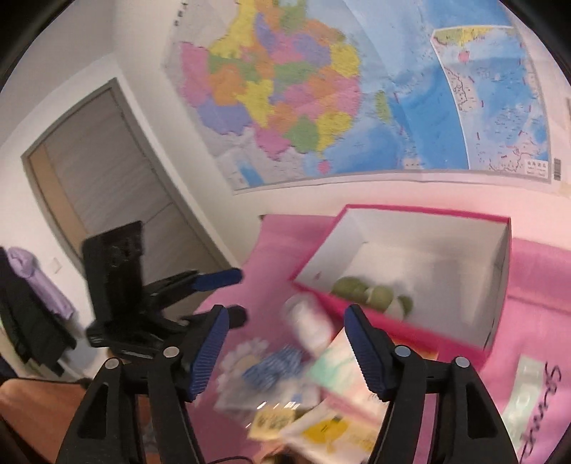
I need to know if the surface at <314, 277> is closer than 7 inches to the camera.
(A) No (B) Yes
(A)
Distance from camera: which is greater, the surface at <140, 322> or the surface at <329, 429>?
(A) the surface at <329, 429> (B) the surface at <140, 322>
(A)
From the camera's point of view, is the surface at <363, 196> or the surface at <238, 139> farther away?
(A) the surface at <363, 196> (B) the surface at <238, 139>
(B)
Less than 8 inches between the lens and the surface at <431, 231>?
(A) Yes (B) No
(B)
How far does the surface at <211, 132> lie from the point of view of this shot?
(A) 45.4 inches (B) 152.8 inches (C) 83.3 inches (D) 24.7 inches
(D)
